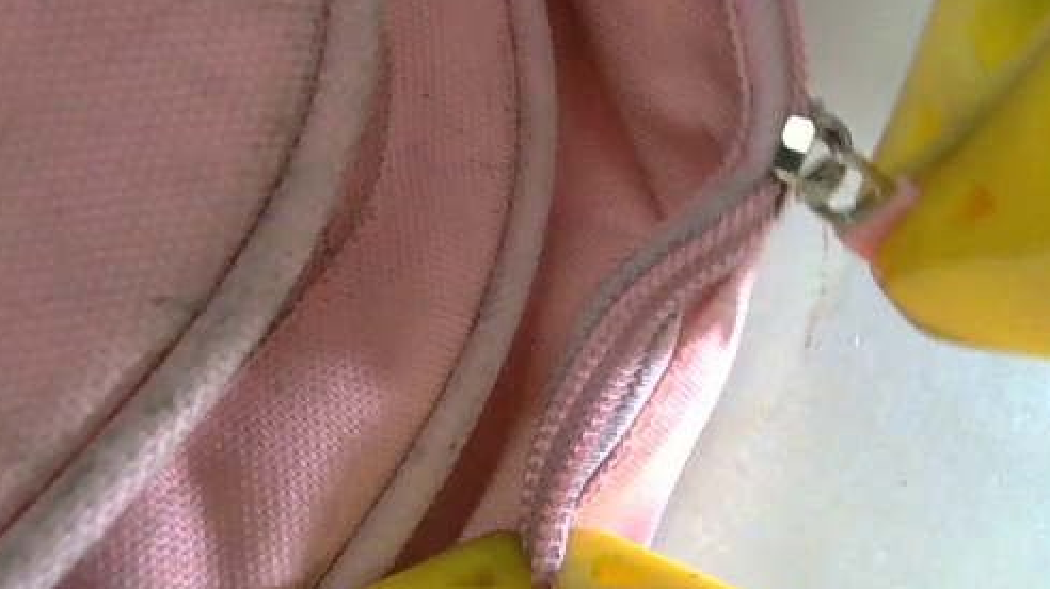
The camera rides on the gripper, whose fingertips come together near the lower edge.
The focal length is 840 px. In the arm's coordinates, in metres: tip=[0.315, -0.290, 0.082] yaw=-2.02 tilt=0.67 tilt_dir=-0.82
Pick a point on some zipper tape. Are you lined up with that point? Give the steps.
Zipper tape: pixel (596, 372)
Spot straight below the gripper: (455, 512)
Error right in the picture ≈ 0.002 m
Error up in the picture ≈ 0.022 m
Picture right, in the arm's axes = (cos(yaw), sin(yaw)) = (cos(-2.02), sin(-2.02)) = (-0.434, -0.901)
Picture up, in the arm's axes = (-sin(yaw), cos(yaw)) = (0.901, -0.434)
Move = error right × picture right + error up × picture up = 0.002 × (-0.434, -0.901) + 0.022 × (0.901, -0.434) = (0.019, -0.011) m
New position = tip + move = (0.315, -0.290) + (0.019, -0.011) = (0.334, -0.301) m
Length of the move = √(0.019² + (-0.011)²) = 0.022 m
Lined up (within 0.02 m)? 0.022 ≥ 0.02, so no
